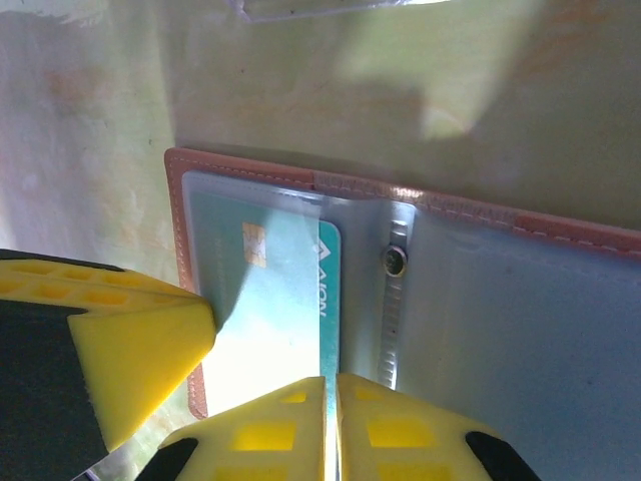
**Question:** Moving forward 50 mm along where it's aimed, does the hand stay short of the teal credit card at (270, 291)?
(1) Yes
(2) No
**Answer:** 2

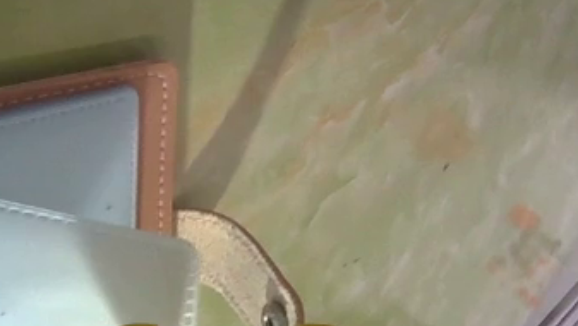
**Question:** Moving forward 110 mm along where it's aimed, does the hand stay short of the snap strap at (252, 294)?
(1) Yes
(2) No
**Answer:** 2

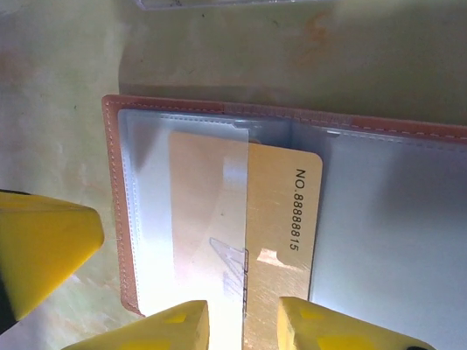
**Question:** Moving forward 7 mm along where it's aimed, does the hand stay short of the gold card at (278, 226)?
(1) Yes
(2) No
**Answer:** 1

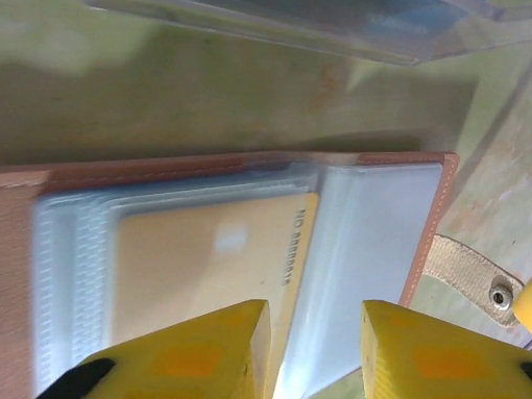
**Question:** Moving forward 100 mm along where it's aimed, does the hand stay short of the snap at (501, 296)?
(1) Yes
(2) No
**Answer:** 2

